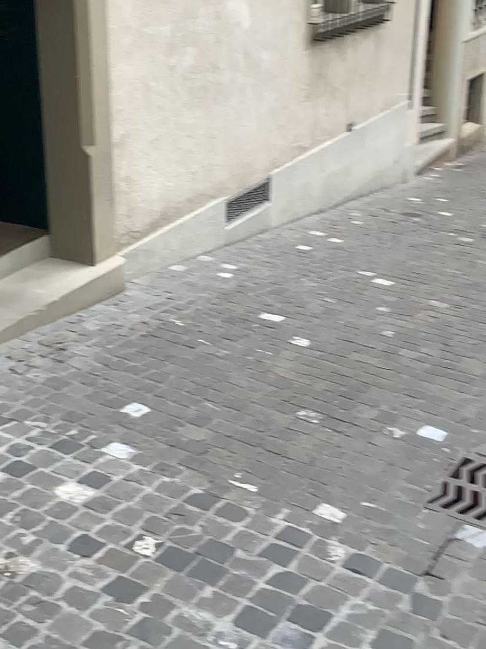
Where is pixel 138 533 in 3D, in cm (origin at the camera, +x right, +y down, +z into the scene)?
(-32, 62, 288)

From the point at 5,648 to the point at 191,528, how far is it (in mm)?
771

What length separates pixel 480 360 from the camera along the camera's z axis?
4653mm

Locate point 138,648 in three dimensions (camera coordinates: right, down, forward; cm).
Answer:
(-26, 79, 238)

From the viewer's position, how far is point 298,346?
15.0 feet

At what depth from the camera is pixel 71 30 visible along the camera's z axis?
4.52 meters

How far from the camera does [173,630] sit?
8.09 ft

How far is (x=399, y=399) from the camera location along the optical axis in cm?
411

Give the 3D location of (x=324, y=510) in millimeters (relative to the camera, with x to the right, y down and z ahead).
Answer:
(261, 599, 3157)

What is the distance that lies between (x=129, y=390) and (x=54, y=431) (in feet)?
1.62

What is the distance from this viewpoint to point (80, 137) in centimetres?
473

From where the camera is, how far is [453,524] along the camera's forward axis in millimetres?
3180

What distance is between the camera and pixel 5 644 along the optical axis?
7.66ft

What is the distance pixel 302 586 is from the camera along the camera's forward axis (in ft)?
8.98
